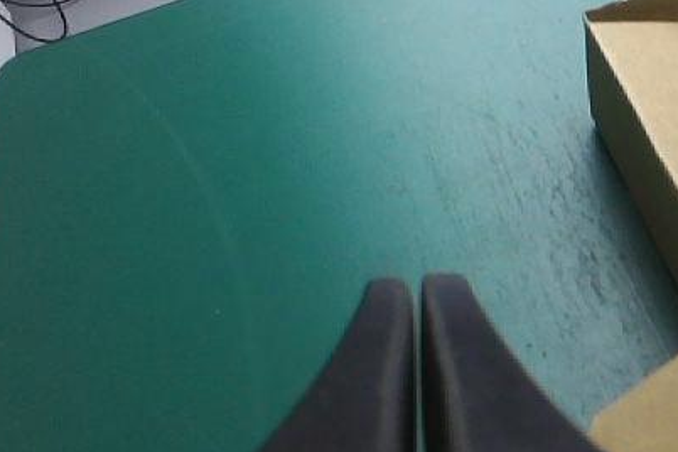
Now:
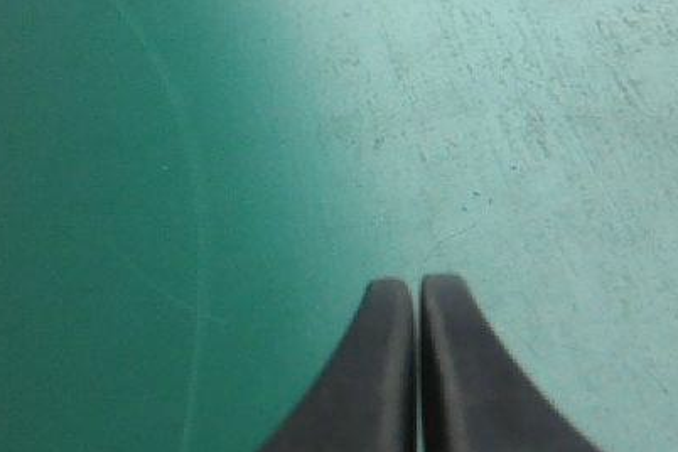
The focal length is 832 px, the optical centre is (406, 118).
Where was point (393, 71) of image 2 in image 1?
[440, 205]
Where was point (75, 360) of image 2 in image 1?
out of view
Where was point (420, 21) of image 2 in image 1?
[466, 145]
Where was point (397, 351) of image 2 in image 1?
on the gripper
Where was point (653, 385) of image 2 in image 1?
out of view
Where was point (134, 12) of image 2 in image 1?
[179, 135]
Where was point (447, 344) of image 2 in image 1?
on the gripper
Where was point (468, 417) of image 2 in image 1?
on the gripper
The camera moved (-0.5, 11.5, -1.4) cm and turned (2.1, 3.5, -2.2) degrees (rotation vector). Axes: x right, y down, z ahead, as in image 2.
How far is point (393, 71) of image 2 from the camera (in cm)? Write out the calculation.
Match in image 1: (440, 205)
Lens distortion: small
Without the rotation = (440, 205) rotated by (-2.1, -3.5, 2.2) degrees = (385, 236)
Shift in y = 236 - 71 = 165 px
Pixels from centre = 236 - 118 = 118 px
Depth = (focal length × move down - pixels from centre × move ahead) / shift = (832 × 11.5 - 118 × (-1.4)) / 165 = (9568 - (-165.2)) / 165 = 9733.2 / 165 = 59.0 cm
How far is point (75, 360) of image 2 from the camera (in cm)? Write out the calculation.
Match in image 1: out of view, so can't triangulate
Depth ≈ 47.8 cm
